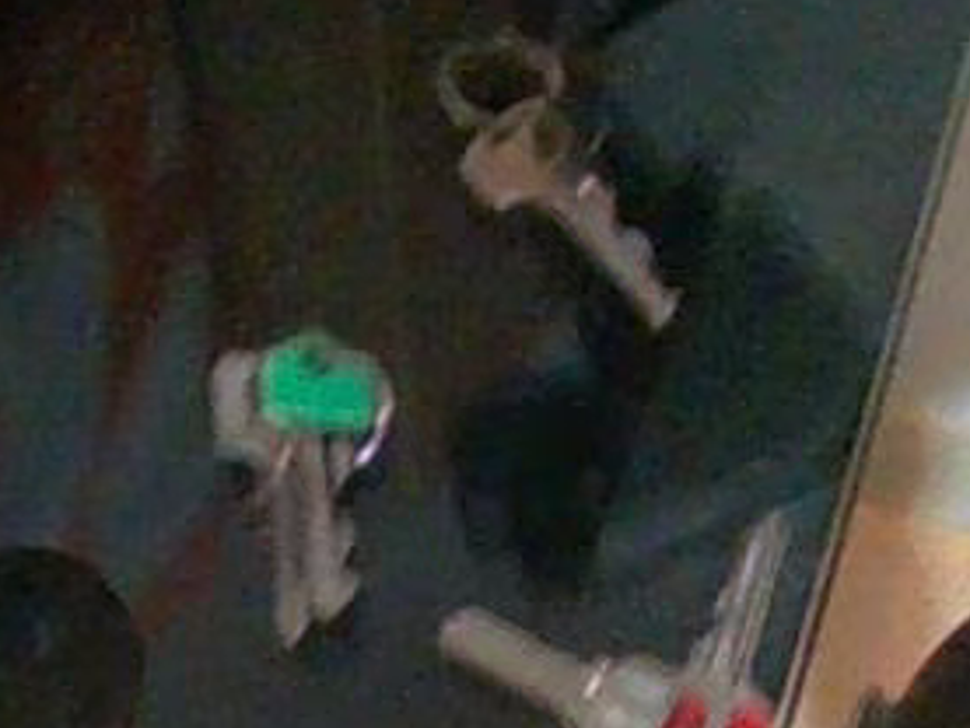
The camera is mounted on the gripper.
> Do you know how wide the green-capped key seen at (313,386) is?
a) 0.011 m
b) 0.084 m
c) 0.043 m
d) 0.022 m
d) 0.022 m
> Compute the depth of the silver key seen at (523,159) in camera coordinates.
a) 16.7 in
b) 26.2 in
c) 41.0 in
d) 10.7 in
d) 10.7 in
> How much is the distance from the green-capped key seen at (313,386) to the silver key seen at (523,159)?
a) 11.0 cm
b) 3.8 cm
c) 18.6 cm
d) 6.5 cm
d) 6.5 cm
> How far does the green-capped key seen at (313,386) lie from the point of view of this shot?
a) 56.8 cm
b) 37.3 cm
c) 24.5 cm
c) 24.5 cm
